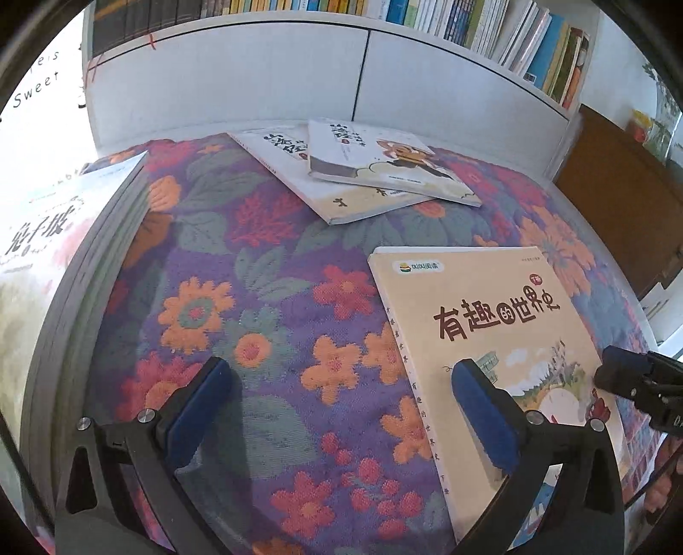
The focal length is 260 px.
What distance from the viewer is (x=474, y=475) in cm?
8.5

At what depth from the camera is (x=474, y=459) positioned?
9.1 cm

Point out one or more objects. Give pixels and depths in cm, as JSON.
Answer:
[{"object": "white cabinet", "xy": [255, 77], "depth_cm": 28.9}, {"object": "tan book", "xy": [490, 341], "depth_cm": 12.9}, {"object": "floral cloth", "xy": [255, 299], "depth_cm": 13.3}]

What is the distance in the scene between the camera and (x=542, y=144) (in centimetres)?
39.1

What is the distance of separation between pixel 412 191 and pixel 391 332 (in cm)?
13.7

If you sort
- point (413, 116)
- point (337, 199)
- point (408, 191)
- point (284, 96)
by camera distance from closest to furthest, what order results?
point (337, 199), point (408, 191), point (284, 96), point (413, 116)

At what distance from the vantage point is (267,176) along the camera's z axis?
207 millimetres

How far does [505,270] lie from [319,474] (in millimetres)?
178

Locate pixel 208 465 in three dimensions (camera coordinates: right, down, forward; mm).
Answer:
(-54, 74, 79)

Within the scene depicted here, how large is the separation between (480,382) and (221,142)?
1.072ft

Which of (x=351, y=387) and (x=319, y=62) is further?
(x=319, y=62)

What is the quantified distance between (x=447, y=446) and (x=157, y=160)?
34.5 centimetres

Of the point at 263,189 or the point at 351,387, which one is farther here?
the point at 263,189

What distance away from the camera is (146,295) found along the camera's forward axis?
0.121m

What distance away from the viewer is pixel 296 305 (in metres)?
0.134

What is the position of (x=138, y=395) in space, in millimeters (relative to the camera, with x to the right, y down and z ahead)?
(-94, 51, 88)

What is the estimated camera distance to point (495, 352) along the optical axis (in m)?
0.125

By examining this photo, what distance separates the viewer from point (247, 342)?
0.117 m
